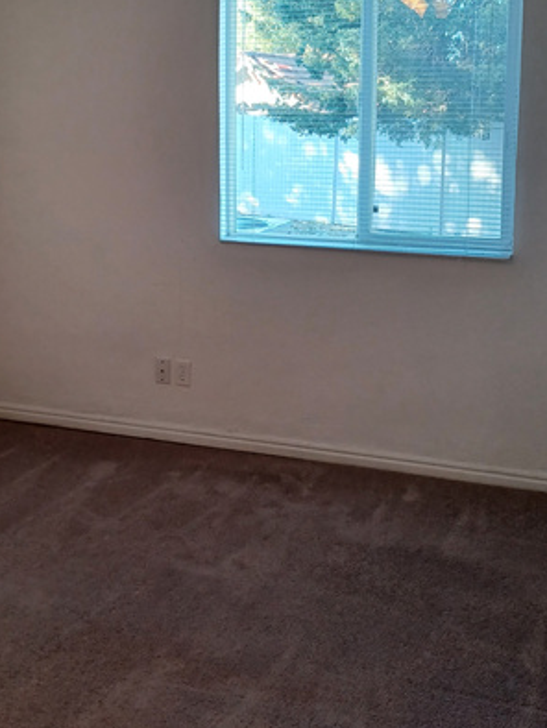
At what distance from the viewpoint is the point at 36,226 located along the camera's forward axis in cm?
416

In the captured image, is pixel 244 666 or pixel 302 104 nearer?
pixel 244 666

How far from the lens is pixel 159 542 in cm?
325

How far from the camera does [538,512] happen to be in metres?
3.54

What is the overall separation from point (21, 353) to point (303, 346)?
4.44 feet

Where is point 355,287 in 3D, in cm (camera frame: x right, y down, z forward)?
(32, -31, 377)

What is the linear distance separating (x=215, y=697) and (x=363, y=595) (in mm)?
666

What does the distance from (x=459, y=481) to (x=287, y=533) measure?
2.69ft

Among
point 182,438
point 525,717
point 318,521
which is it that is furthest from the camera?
point 182,438

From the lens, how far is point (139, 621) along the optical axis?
2.77 metres

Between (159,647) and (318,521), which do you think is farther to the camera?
(318,521)

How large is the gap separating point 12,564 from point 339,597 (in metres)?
1.03

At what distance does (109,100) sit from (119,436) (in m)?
1.47

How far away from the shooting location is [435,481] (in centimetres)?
381

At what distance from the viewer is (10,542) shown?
3.22 metres

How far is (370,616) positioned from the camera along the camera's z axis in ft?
9.34

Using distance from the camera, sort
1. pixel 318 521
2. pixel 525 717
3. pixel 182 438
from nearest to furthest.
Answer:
pixel 525 717, pixel 318 521, pixel 182 438

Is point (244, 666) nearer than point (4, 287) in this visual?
Yes

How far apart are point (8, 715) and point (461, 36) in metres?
2.64

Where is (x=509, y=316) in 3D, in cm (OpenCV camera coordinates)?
(87, -18, 361)

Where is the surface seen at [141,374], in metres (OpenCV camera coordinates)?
(-0.58, 0.04, 4.17)

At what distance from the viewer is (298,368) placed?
3.94 meters

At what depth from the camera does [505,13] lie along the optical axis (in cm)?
336
